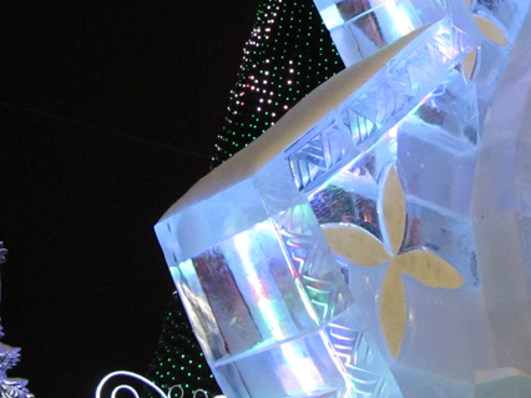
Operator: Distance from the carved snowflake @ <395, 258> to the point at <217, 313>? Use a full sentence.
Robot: The real-world distance between the point at <217, 313> and the carved snowflake @ <395, 258> is approximately 0.60 m.
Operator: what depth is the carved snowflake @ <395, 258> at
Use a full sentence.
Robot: Judging by eye, the carved snowflake @ <395, 258> is 3.31 m from the camera.
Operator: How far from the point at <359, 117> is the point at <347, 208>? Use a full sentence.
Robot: A string stretched from the point at <347, 208> to the point at <359, 117> would measure 0.29 m.
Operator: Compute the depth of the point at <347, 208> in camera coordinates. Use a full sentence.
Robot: The z-distance from the camera to the point at <347, 208> is 3.32 m.
